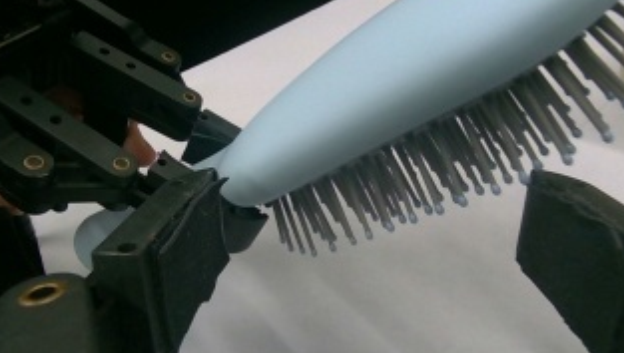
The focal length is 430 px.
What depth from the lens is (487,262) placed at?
0.183m

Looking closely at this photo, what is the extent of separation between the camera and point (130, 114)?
17.2 cm

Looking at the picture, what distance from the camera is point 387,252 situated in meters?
0.202

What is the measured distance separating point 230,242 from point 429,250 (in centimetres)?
9.8

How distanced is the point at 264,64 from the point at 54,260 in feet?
0.877

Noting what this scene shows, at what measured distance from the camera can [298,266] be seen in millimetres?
211

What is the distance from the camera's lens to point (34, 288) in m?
0.065

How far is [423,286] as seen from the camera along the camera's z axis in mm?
182

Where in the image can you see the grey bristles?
[431, 172]

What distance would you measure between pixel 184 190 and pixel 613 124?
9.59 inches

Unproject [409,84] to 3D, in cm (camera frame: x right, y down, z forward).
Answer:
(2.0, -1.9, 8.9)

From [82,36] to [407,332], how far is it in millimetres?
163

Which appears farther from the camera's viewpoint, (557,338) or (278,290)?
(278,290)

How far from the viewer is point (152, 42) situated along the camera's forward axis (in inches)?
6.96

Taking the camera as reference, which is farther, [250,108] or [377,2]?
[377,2]

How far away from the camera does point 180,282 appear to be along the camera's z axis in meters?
0.077

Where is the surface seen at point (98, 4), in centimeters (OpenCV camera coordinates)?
(-8.0, -6.5, 16.9)

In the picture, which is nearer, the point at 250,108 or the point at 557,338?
the point at 557,338
